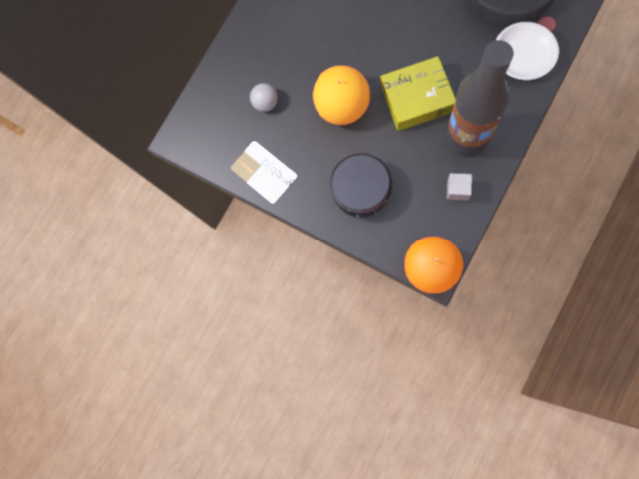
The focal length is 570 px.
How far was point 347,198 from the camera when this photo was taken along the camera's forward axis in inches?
30.70

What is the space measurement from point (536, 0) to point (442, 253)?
0.395m

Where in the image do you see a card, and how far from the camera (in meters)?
[263, 172], 0.837 meters

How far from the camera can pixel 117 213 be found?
1.847 meters

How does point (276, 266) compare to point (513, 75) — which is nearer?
point (513, 75)

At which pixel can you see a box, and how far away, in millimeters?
(418,93), 802 millimeters

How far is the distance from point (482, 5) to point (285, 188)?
15.13 inches

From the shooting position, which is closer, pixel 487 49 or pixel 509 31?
pixel 487 49

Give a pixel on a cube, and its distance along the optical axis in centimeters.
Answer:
(459, 187), 77.2 centimeters

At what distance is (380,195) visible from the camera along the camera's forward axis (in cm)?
77.6

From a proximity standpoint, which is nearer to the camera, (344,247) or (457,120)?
(457,120)

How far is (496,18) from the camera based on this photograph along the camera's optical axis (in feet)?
2.715

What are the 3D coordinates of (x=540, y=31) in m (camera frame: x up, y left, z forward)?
(0.298, -0.316, 0.820)

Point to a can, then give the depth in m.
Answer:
(361,185), 0.781 m

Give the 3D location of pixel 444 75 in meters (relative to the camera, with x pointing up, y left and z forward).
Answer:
(0.230, -0.176, 0.803)

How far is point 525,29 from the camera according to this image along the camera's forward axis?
82.5 centimetres

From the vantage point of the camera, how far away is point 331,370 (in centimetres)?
167.3

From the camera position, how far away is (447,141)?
2.655 ft

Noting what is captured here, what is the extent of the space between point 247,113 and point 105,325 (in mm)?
1165

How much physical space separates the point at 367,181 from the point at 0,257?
1.549 metres

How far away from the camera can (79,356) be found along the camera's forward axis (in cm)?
176.6
